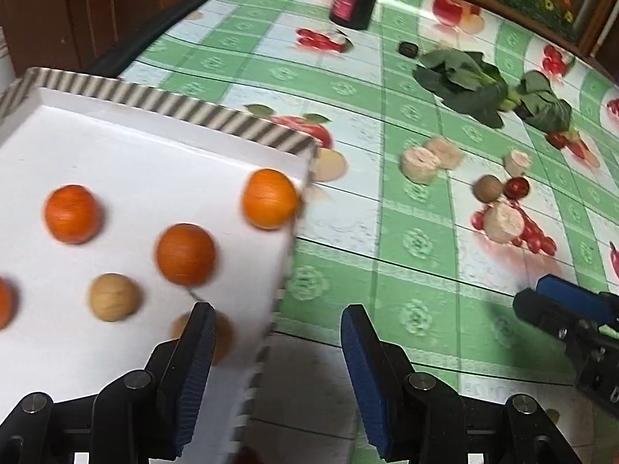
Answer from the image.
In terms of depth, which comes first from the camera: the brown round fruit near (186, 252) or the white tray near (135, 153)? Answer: brown round fruit
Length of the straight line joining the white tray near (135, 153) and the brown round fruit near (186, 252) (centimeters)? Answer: 9.9
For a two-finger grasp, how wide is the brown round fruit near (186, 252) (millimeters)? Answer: 29
